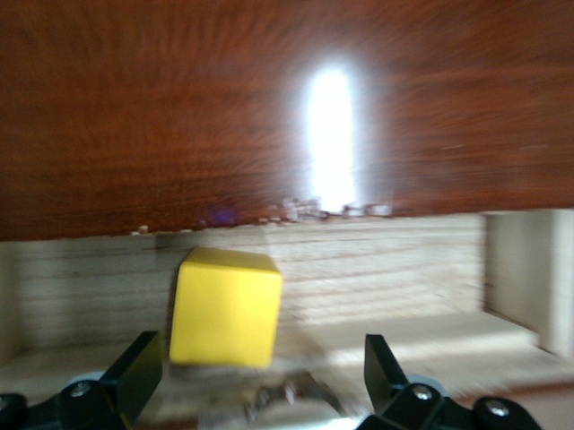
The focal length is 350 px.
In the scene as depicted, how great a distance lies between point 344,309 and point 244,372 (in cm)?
7.8

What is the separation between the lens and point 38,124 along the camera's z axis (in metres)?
0.120

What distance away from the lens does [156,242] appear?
0.212 meters

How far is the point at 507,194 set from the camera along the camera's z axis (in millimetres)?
151

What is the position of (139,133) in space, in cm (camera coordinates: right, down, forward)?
(-5.4, -3.0, 12.5)

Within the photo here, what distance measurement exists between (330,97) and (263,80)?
0.027 m

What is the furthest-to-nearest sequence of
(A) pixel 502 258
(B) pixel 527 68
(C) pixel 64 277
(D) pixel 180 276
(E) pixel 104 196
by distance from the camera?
(A) pixel 502 258, (C) pixel 64 277, (D) pixel 180 276, (B) pixel 527 68, (E) pixel 104 196

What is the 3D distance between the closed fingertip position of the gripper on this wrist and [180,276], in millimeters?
57

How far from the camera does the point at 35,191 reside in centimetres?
12.1

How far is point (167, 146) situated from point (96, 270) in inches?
4.81

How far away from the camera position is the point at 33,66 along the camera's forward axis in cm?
11.9

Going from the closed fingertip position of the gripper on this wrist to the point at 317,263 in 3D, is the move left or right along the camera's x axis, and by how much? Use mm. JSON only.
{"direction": "right", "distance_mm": 30}

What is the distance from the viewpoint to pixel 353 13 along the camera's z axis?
0.136 metres

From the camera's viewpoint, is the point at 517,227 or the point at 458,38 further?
the point at 517,227

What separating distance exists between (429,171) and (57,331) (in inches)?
8.84

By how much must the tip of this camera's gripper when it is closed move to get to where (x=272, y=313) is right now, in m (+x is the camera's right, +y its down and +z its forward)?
(0.001, -0.007, 0.026)

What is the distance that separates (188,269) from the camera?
182 mm

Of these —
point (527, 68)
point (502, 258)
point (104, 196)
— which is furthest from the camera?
point (502, 258)

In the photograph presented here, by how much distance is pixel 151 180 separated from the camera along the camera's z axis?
0.415 ft

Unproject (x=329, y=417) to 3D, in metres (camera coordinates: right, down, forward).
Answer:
(0.020, 0.099, 0.170)

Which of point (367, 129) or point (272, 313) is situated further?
point (272, 313)

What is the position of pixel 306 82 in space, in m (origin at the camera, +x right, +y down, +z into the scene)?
(0.007, -0.052, 0.134)

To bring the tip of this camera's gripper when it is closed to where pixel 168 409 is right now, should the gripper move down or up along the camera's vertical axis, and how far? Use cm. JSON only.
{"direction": "down", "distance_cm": 3.4}

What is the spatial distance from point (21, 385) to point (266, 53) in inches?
7.99

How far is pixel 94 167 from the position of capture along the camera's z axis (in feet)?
0.405

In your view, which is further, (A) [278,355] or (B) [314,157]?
(A) [278,355]

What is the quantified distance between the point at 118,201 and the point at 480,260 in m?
0.235
